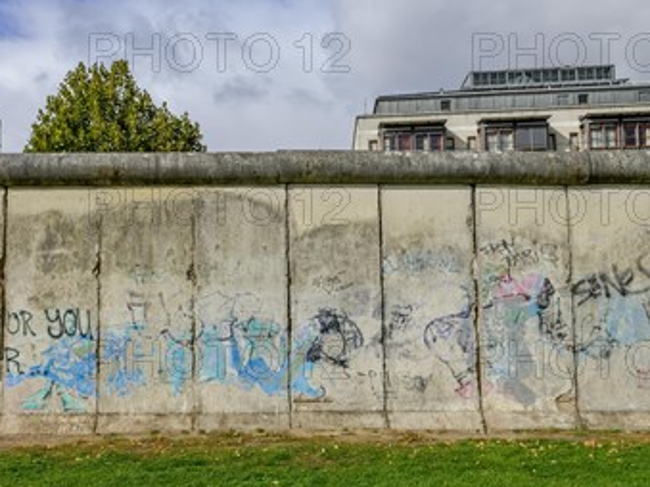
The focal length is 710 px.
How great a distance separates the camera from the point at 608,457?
6.95m

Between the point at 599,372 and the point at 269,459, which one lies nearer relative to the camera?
the point at 269,459

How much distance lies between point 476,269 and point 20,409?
17.9 feet

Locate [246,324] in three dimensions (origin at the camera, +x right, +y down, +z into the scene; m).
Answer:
(-0.91, 0.93, 8.08)

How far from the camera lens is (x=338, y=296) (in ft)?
26.9

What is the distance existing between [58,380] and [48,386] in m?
0.12

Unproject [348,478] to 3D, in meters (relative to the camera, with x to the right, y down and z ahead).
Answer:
(0.19, 2.01, 6.10)

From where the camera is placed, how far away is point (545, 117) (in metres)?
56.7

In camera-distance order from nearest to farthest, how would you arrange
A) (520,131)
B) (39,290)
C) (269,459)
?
(269,459) < (39,290) < (520,131)

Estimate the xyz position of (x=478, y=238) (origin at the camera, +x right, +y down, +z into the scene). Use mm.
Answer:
(1772, -57, 8371)

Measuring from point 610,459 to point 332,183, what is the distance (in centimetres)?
404

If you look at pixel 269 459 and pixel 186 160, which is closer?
pixel 269 459

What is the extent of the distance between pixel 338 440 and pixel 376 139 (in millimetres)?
51559

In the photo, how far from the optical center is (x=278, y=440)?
7570 millimetres

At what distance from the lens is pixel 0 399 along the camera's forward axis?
25.6ft

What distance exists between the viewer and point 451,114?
2292 inches

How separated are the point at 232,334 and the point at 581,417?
4.04 m

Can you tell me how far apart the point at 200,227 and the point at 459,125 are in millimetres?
52147

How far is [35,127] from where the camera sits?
26.1 m

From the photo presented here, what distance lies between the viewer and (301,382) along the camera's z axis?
26.4ft

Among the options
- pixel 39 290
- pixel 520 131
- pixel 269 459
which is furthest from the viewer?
pixel 520 131

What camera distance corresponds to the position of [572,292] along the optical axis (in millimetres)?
8394

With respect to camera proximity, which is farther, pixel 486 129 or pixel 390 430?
pixel 486 129
